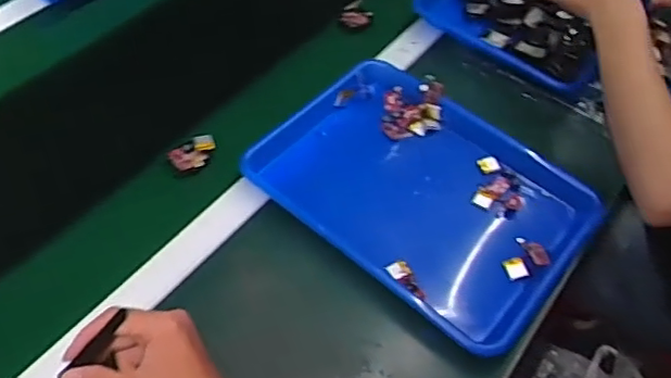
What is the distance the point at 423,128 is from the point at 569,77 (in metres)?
0.224

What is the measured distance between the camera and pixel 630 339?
88.3 centimetres

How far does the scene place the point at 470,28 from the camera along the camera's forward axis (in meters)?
0.840

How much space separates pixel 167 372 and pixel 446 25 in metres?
0.572

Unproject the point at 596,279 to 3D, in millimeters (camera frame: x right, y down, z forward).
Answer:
(367, 127, 879)

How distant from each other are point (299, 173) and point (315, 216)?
0.227 ft

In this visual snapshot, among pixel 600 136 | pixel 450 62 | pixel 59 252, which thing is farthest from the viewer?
pixel 450 62

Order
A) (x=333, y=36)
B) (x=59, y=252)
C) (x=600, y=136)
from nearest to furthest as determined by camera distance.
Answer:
(x=59, y=252), (x=600, y=136), (x=333, y=36)

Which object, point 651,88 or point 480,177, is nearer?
point 651,88

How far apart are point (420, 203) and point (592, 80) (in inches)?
10.80

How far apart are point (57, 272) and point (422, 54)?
0.511 meters

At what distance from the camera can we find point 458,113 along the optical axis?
72.6 centimetres

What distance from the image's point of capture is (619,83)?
26.42 inches

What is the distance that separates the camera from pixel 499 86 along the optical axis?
0.803 meters

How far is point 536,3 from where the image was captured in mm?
849

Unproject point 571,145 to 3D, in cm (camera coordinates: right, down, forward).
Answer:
(27.3, -5.1, 72.3)

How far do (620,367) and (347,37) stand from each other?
605 mm

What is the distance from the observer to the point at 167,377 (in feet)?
1.573

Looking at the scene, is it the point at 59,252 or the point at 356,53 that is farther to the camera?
the point at 356,53

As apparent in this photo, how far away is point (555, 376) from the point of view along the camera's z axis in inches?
33.90

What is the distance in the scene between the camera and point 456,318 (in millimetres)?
607

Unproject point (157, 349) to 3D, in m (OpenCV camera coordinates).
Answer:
(-0.138, 0.125, 0.487)
